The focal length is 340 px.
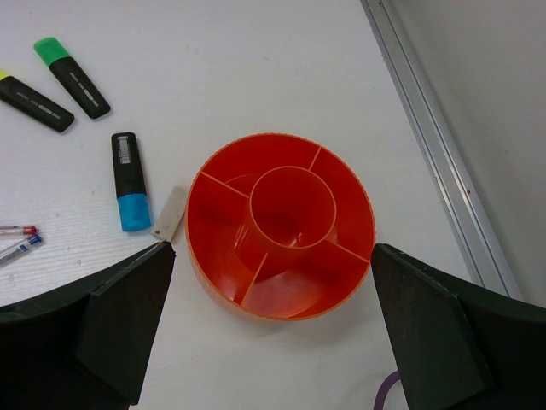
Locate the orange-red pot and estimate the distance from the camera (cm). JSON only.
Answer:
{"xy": [342, 200], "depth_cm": 29.7}

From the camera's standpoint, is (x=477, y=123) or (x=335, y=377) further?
(x=477, y=123)

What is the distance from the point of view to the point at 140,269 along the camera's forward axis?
116mm

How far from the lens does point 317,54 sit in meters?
0.455

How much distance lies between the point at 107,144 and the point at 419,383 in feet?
1.123

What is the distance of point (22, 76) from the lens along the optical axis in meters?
0.351

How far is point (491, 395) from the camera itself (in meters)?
0.070

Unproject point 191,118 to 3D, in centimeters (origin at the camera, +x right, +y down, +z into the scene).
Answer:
(-8.8, -9.5, 37.6)

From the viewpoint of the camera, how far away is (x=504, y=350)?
63mm

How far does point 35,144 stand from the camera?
0.327 meters

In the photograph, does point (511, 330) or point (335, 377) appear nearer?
point (511, 330)

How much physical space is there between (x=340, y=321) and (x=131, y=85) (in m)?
0.337

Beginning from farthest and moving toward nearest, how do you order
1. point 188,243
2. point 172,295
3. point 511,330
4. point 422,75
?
point 422,75 → point 172,295 → point 188,243 → point 511,330

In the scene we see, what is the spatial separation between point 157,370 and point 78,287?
0.223 metres

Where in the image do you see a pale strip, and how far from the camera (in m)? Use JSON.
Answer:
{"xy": [171, 213], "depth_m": 0.321}

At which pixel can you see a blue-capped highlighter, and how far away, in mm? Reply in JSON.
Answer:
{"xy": [130, 178], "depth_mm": 320}

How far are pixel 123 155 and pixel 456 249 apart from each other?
0.379 metres

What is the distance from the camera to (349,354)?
317 millimetres

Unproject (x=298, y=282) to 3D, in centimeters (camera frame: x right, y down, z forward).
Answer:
(2.7, 7.5, 32.1)

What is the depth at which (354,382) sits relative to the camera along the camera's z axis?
30.9 cm
